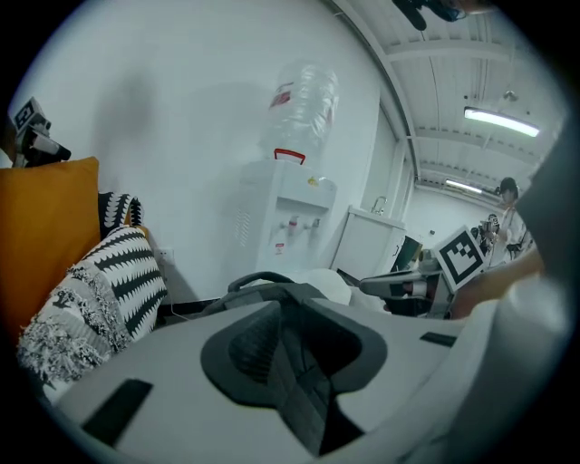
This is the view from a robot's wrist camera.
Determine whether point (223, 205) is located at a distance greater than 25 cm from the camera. Yes.
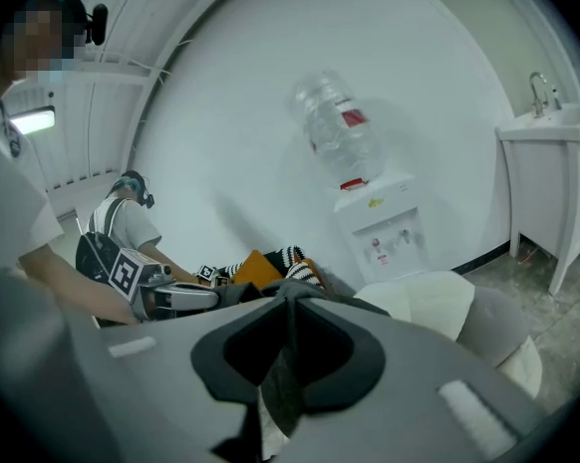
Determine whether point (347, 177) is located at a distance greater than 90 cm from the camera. No.
